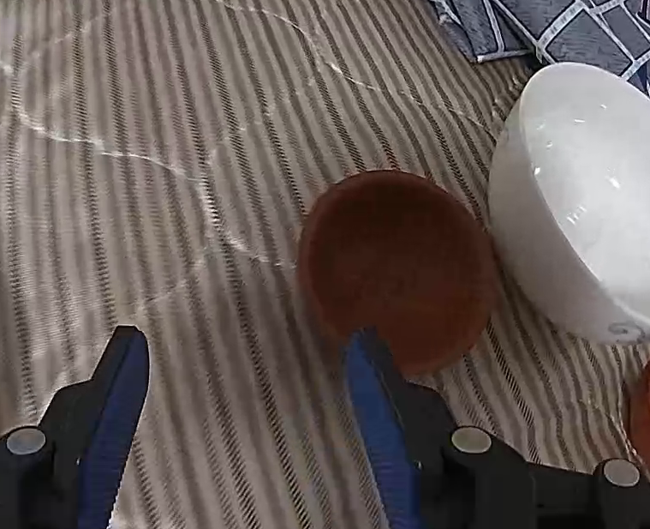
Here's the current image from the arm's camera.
<question>Guess how far point [472, 404] is from the lens. (Unit: inches)</question>
<answer>7.6 inches</answer>
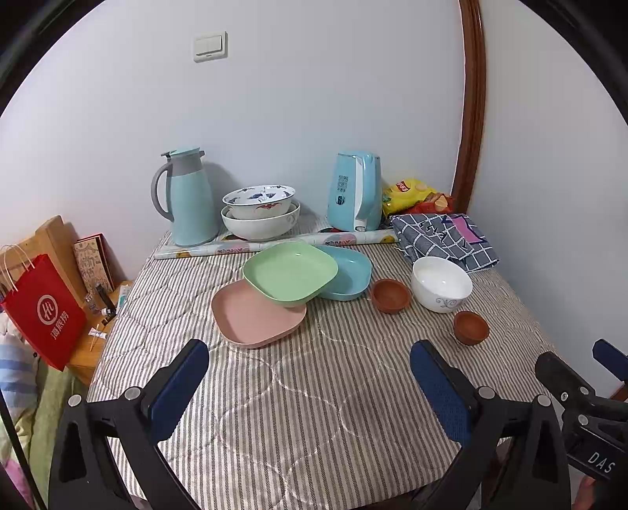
<question>Guess how far point [474, 131] is from the lens. (Unit: inches)</question>
<answer>22.2 inches</answer>
